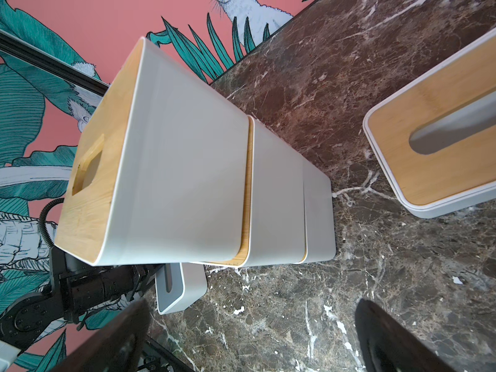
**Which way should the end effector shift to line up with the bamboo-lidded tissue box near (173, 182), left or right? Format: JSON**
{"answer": "left"}

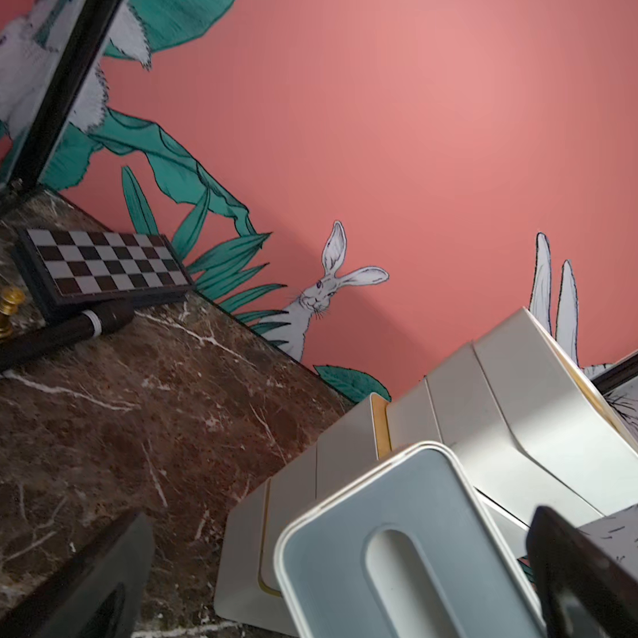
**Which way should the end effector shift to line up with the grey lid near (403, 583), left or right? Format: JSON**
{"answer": "right"}

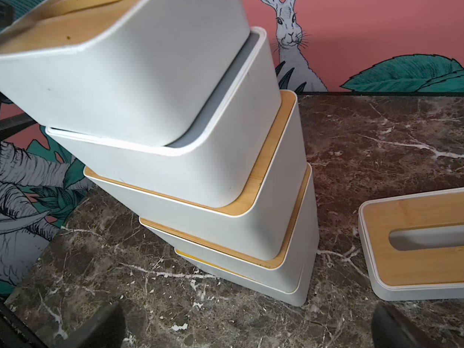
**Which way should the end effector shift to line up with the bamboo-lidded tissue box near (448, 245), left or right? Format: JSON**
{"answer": "right"}

